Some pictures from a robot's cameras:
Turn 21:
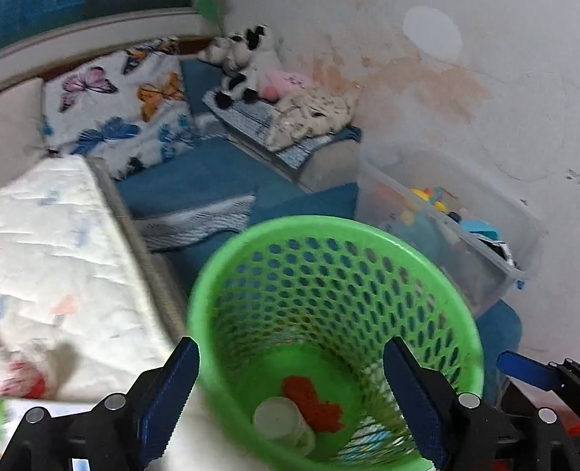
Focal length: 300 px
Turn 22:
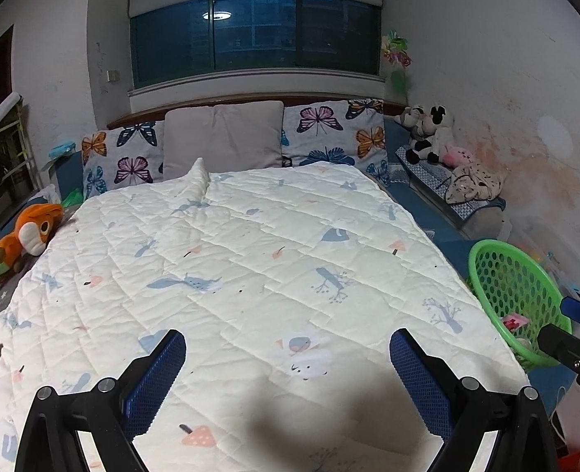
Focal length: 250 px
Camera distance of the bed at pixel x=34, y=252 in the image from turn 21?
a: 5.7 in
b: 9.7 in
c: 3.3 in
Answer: b: 9.7 in
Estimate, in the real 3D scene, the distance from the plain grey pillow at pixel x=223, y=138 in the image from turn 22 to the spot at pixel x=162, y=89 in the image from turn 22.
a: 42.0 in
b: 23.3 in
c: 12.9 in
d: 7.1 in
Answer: a: 42.0 in
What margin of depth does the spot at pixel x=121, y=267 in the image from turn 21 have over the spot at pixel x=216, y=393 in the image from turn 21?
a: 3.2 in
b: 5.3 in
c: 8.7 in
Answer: a: 3.2 in
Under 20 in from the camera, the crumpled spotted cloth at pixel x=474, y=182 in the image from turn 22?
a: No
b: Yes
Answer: a: No
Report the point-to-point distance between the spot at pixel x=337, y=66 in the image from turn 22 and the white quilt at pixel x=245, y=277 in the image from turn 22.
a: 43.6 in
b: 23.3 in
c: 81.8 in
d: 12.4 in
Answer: c: 81.8 in
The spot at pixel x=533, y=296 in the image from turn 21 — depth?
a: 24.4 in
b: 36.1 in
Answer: a: 24.4 in
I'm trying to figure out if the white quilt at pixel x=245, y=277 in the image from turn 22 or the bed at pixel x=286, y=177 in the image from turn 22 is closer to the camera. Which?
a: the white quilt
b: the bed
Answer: a: the white quilt
